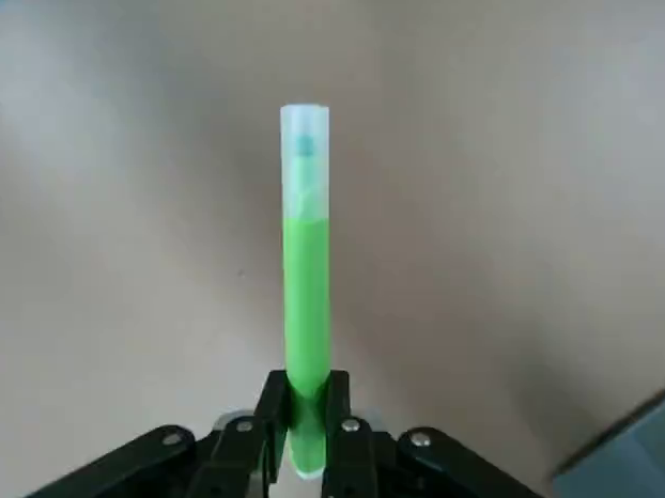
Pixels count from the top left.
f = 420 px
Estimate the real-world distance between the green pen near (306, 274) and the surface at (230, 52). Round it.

27 cm

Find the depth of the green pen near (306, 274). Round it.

13 cm

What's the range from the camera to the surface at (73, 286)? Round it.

36 cm

